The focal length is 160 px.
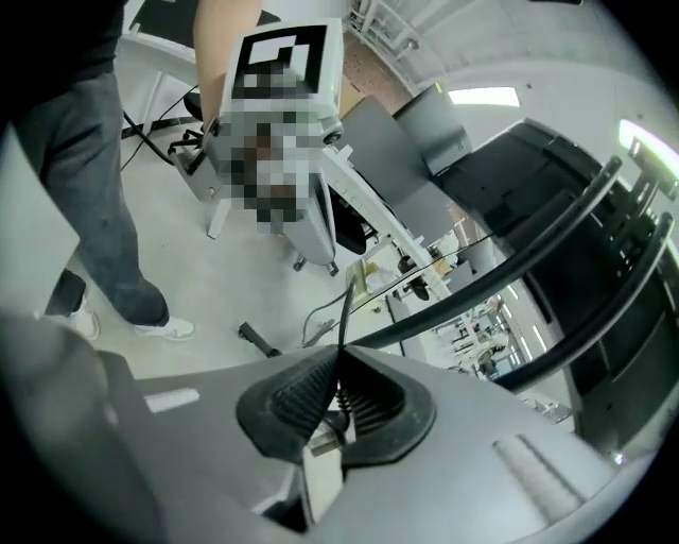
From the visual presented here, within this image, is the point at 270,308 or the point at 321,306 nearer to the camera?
the point at 270,308

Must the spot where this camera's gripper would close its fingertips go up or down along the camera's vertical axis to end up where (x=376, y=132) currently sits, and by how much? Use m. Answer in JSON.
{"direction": "up", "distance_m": 0.556}

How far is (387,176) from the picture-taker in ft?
1.974

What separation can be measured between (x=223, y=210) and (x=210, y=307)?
1.548 ft

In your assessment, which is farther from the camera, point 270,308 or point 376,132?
point 270,308

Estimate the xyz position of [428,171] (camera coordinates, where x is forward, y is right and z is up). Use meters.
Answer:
(0.590, 0.372, 0.430)

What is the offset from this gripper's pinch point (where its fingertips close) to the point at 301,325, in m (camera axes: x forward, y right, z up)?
(0.810, -0.244, -0.286)

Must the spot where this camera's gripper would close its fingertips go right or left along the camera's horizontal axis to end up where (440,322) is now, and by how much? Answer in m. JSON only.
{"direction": "right", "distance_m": 0.236}

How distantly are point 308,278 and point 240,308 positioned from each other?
553 mm

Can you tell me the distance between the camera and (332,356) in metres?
0.095

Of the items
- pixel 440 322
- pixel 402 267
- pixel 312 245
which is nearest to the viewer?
pixel 312 245

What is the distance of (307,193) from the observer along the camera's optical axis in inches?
4.26

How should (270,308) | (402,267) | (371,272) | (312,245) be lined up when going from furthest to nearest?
(402,267)
(371,272)
(270,308)
(312,245)

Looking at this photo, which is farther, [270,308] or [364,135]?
[270,308]

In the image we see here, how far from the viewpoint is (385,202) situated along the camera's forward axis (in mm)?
687

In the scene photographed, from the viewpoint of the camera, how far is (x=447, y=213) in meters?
0.741

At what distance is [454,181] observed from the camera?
1.585 feet

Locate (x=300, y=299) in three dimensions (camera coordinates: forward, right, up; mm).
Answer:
(1023, -281, -195)

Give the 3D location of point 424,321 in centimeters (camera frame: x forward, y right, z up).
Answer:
(34.4, 19.2, -12.3)

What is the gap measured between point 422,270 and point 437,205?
484mm

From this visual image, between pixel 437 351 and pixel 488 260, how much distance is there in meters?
2.246

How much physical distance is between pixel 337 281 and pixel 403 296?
112.6cm

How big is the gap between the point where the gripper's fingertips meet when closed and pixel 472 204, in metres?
0.575

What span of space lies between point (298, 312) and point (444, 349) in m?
3.567

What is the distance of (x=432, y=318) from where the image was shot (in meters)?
0.335

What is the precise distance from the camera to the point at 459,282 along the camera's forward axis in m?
1.209

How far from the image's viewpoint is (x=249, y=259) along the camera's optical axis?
2.874 feet
